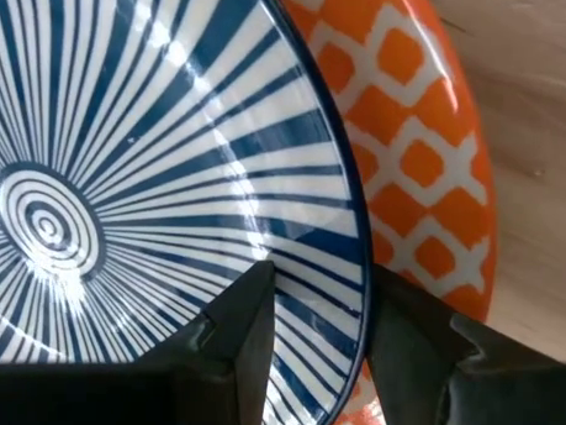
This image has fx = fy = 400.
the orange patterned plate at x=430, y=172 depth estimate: 3.4 inches
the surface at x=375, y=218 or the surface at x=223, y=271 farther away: the surface at x=223, y=271
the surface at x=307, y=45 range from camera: 3.4 inches
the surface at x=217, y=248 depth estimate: 4.6 inches
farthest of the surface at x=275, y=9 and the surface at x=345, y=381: the surface at x=345, y=381
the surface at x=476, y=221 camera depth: 3.4 inches
